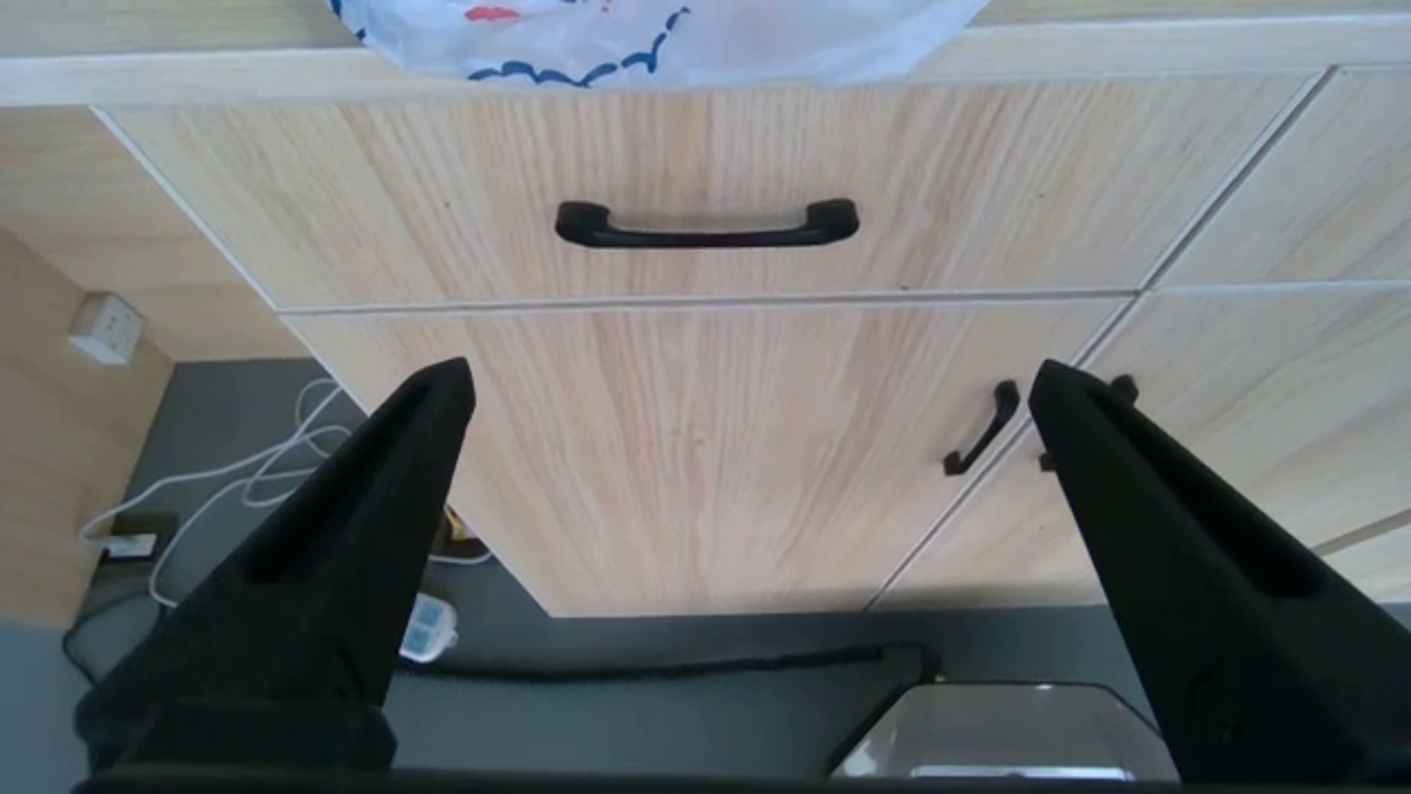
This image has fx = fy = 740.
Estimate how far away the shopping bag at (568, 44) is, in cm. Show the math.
Actual size ≈ 16.7 cm
Endpoints: (364, 44), (940, 44)
Apparent size = 940 - 364 = 576 px
Distance = focal length · actual size / apparent size = 740 · 16.7 / 576 = 21.5 cm
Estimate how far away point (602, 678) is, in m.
0.997
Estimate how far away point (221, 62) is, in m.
0.246
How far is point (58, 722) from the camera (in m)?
0.984
